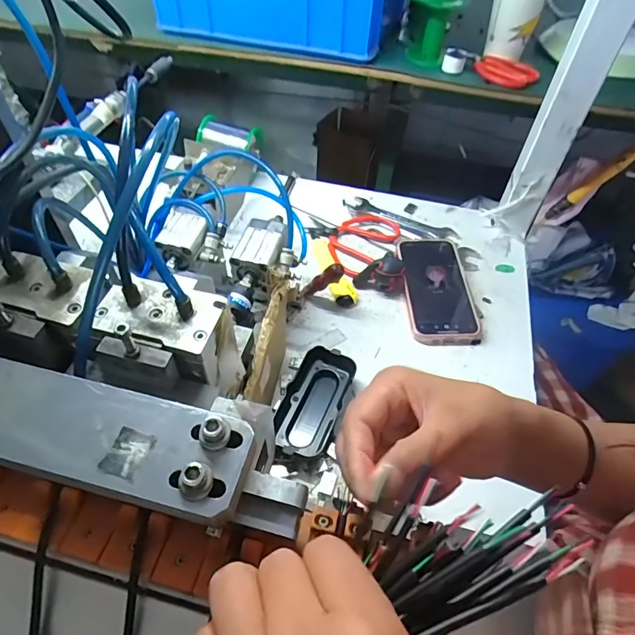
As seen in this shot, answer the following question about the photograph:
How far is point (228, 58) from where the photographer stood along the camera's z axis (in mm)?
621

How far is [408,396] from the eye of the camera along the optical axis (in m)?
0.237

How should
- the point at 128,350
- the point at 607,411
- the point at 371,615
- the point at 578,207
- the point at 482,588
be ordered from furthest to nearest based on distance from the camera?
the point at 607,411
the point at 578,207
the point at 128,350
the point at 482,588
the point at 371,615

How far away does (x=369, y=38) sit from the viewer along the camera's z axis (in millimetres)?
572

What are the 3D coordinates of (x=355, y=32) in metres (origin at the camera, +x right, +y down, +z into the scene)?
(0.050, -0.372, 0.569)

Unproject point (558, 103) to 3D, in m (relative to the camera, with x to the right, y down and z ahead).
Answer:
(0.261, -0.231, 0.472)

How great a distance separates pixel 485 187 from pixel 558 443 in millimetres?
1231

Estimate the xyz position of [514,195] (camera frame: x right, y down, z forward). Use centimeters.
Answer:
(25.1, -15.6, 55.8)

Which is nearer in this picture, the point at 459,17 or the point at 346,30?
the point at 346,30

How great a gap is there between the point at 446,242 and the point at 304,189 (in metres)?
0.224

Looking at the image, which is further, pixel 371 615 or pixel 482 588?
pixel 482 588

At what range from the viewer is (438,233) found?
1.916ft

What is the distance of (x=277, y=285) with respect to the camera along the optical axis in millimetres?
382

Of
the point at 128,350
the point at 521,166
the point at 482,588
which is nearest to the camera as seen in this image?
the point at 482,588

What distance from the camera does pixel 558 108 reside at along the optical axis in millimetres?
475

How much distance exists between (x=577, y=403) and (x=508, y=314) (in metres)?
0.164

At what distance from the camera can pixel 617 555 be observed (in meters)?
0.249

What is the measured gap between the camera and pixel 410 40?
65.2 cm

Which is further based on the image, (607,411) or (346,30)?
(607,411)

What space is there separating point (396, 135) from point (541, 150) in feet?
3.326

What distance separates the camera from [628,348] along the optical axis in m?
0.977

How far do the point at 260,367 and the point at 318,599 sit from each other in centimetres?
20.5

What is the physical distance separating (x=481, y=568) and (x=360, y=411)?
0.087m
